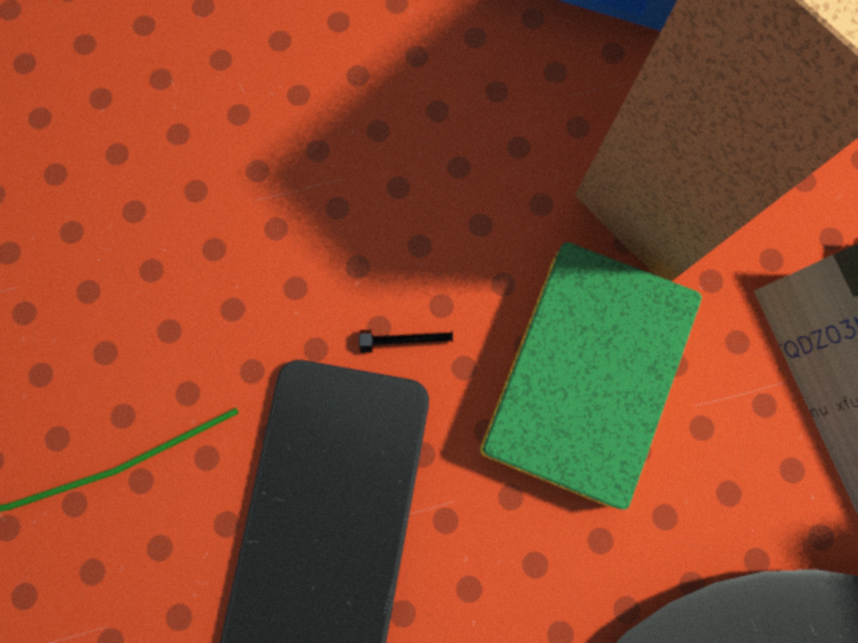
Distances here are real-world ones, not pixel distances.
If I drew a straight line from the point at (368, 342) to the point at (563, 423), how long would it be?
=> 92 mm
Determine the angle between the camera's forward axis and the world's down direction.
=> 10°
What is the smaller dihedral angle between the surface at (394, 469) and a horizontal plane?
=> 0°
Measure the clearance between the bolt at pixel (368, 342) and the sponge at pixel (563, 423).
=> 28 mm
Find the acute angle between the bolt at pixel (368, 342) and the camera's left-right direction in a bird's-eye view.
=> 3°
